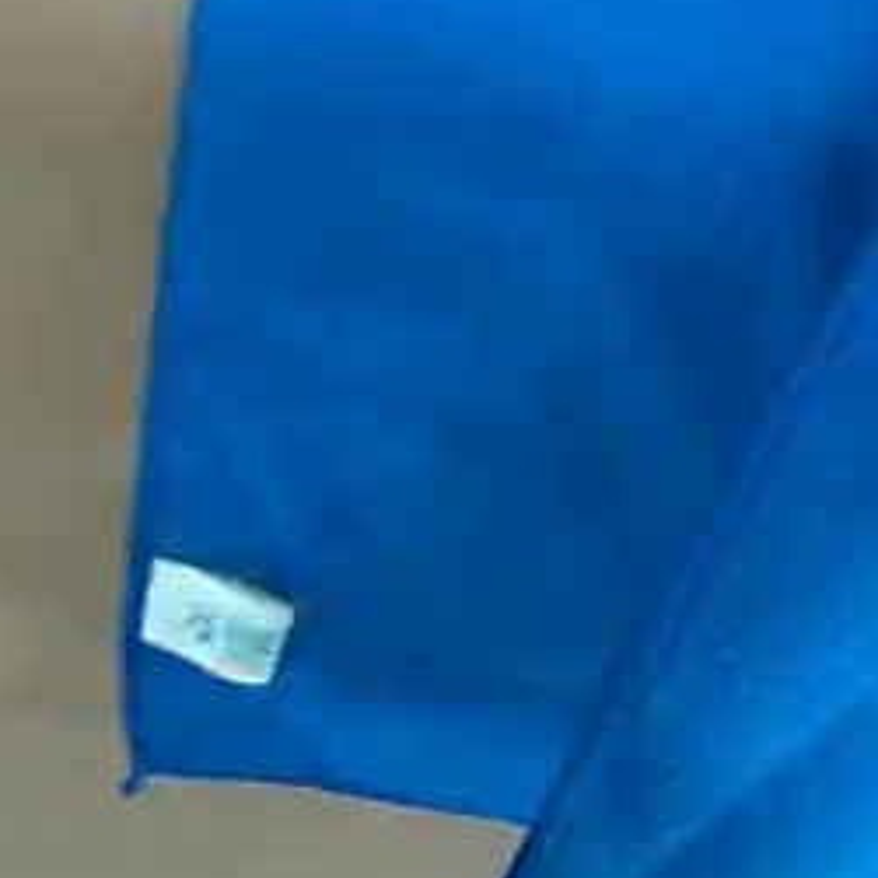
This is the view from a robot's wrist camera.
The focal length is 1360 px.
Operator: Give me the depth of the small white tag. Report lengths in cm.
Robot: approximately 31.8 centimetres
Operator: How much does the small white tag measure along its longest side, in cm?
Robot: approximately 3.4 centimetres
